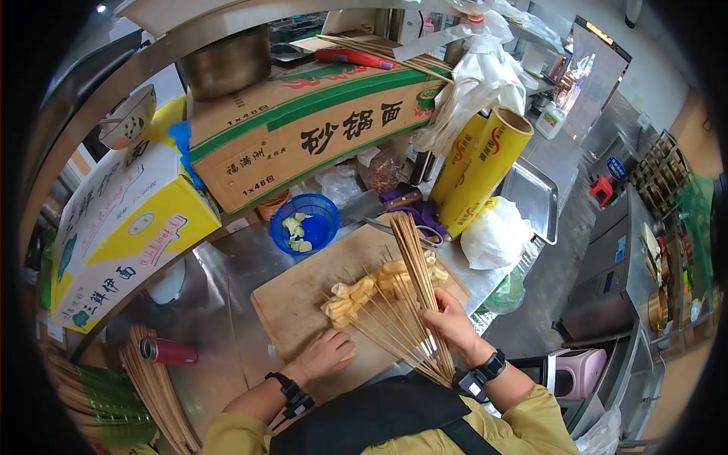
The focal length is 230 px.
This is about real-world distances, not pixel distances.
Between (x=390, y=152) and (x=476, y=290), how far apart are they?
470 millimetres

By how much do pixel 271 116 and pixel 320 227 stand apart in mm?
412

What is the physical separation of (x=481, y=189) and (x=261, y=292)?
565 mm

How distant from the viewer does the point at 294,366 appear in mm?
387

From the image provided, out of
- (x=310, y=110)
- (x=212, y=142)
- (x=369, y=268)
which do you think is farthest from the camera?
(x=369, y=268)

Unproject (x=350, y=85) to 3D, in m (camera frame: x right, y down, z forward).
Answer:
(-0.033, -0.214, 0.288)

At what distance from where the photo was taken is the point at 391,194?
0.665 meters

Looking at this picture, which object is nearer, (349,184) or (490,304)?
(349,184)

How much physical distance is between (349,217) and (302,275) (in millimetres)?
212

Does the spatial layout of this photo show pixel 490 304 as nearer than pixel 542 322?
Yes

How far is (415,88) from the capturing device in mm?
352

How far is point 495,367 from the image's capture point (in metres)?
0.288

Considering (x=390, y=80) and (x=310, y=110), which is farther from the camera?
(x=390, y=80)

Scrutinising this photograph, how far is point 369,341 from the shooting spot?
50.0 centimetres

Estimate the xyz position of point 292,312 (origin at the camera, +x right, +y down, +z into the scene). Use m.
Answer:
(-0.195, 0.190, 0.515)

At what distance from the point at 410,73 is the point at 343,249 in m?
0.433

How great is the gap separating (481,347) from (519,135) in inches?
14.02

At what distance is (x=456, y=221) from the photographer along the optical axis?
0.580 metres

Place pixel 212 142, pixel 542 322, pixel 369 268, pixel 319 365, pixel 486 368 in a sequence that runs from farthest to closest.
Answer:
pixel 542 322 → pixel 369 268 → pixel 319 365 → pixel 486 368 → pixel 212 142

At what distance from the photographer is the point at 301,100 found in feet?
0.858

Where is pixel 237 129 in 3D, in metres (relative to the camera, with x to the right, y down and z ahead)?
(-0.167, -0.127, 0.229)

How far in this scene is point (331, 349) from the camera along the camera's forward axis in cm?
43.2

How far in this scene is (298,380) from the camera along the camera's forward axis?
36.6cm
